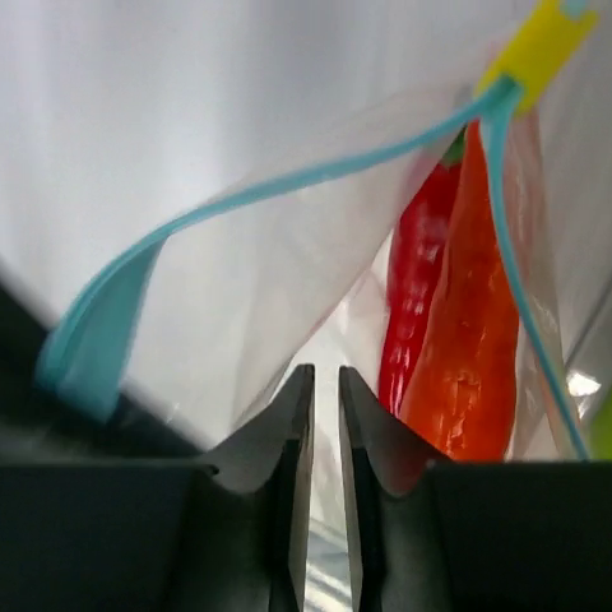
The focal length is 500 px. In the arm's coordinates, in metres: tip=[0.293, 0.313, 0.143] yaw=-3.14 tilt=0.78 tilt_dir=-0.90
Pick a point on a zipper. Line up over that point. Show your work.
Zipper: at (287, 185)
Where the gripper would land: (454, 291)
Offset right in the picture ≈ -0.091 m
Offset up in the picture ≈ 0.050 m
Picture right, in the arm's axes = (cos(yaw), sin(yaw)) = (cos(-3.14), sin(-3.14)) = (-1.000, -0.002)
Picture up, in the arm's axes = (-sin(yaw), cos(yaw)) = (0.002, -1.000)
Move = offset right × picture right + offset up × picture up = -0.091 × (-1.000, -0.002) + 0.050 × (0.002, -1.000) = (0.091, -0.050) m
Goal = tip + move = (0.293, 0.313) + (0.091, -0.050) = (0.384, 0.263) m
Length of the move = √(0.091² + (-0.050)²) = 0.104 m
Lined up before moving (within 0.02 m)? 0.104 ≥ 0.02, so no
